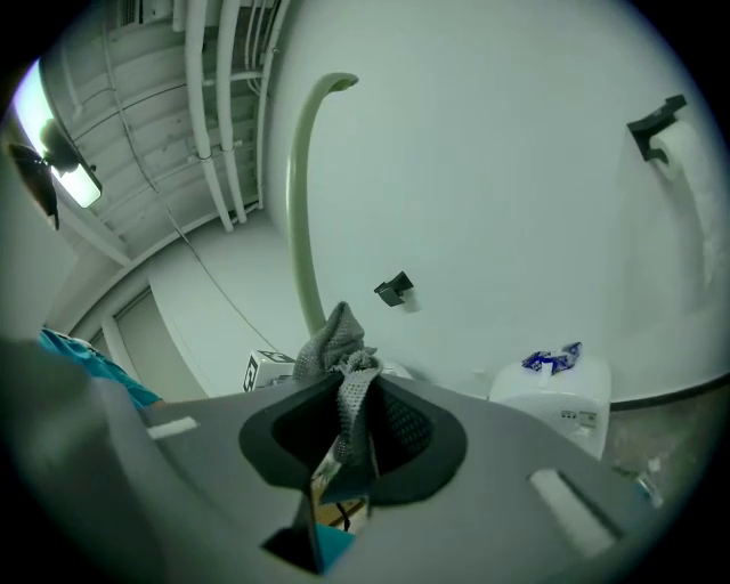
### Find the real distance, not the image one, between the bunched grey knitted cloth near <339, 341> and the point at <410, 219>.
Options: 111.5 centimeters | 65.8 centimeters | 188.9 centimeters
65.8 centimeters

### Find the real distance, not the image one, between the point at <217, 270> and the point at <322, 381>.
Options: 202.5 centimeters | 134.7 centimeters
202.5 centimeters

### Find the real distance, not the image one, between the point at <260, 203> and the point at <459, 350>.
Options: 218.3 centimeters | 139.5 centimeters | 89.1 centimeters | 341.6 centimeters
218.3 centimeters

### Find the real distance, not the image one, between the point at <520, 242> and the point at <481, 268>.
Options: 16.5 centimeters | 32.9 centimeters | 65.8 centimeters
16.5 centimeters

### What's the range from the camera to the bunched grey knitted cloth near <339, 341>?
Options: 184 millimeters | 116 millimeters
116 millimeters

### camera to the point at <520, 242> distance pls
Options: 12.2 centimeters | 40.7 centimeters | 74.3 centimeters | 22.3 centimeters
40.7 centimeters

